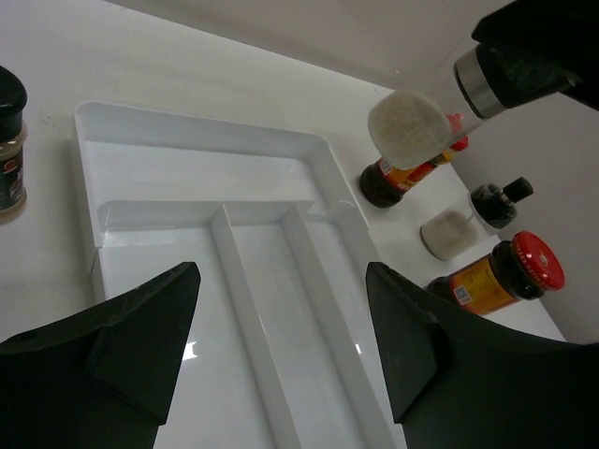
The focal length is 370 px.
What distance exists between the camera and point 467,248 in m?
0.493

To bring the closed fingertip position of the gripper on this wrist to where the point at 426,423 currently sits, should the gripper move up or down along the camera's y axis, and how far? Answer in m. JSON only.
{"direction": "down", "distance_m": 0.028}

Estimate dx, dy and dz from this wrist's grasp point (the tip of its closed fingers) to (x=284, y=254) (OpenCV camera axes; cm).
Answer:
(-0.3, 0.8, 21.3)

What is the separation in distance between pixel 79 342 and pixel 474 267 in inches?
16.20

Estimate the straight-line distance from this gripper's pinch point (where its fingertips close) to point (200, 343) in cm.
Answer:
15.7

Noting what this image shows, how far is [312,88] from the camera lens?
0.588 m

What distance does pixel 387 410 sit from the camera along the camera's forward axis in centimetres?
32.4

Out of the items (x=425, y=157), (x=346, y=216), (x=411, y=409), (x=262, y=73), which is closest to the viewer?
(x=411, y=409)

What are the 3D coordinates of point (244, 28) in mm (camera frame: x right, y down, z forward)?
(-76, -318, 571)

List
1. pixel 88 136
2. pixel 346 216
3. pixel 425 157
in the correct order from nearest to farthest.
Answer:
1. pixel 425 157
2. pixel 88 136
3. pixel 346 216

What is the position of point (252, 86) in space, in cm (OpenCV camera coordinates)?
(-5.6, -19.7, 50.1)

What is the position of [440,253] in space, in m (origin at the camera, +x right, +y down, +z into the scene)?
(0.205, 0.032, 0.504)

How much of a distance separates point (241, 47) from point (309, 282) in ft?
1.265

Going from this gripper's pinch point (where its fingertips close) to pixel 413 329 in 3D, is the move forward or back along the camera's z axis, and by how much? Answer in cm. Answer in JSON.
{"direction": "back", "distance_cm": 5.7}

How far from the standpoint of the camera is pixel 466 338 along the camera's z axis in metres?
0.071

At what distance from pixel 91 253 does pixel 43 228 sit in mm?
49

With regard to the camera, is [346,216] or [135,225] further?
[346,216]

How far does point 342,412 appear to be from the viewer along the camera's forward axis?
1.000 ft

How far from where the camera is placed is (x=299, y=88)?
0.565 meters

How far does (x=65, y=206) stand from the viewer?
0.278m

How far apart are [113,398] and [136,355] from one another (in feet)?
0.041

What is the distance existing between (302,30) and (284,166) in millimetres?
304

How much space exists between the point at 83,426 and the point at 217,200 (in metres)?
0.246

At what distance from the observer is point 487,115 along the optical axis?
0.250 metres

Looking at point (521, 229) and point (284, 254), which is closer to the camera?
point (284, 254)

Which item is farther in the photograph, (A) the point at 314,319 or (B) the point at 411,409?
(A) the point at 314,319

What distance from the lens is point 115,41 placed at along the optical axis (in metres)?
0.407
